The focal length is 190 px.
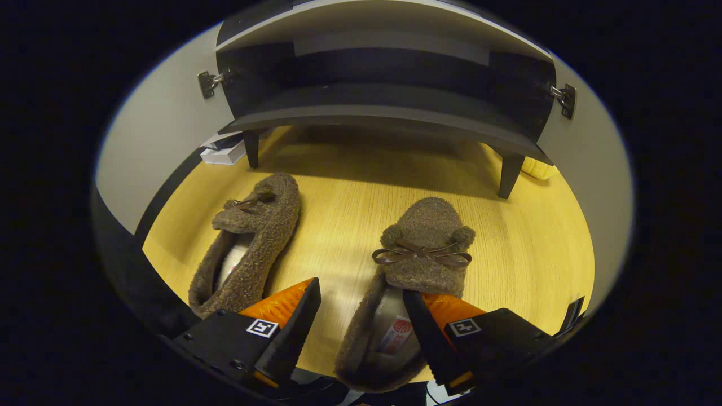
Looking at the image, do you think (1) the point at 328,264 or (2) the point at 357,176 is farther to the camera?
(2) the point at 357,176

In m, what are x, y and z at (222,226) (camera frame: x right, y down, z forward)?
(-0.138, 0.022, 0.139)

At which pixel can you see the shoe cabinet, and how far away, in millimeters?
(389, 107), 188 millimeters

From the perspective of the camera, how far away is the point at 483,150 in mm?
343

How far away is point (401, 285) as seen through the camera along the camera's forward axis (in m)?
0.113

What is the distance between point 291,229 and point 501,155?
31.8 centimetres

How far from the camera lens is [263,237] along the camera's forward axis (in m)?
0.160

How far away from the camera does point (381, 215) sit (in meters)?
0.241

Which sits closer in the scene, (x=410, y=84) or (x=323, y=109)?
(x=323, y=109)

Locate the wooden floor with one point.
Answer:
[524,248]

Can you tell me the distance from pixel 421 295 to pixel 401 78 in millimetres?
429

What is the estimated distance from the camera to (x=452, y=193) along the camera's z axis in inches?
10.18

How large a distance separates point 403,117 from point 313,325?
0.882 feet

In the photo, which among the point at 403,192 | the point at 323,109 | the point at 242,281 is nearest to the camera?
the point at 242,281

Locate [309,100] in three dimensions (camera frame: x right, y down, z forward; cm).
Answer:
(-8.4, -19.5, 23.2)

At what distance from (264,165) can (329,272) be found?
27.7 centimetres

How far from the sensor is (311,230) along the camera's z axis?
230 mm

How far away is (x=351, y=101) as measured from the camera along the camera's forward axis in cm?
20.7

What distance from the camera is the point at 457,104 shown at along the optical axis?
21.2 cm
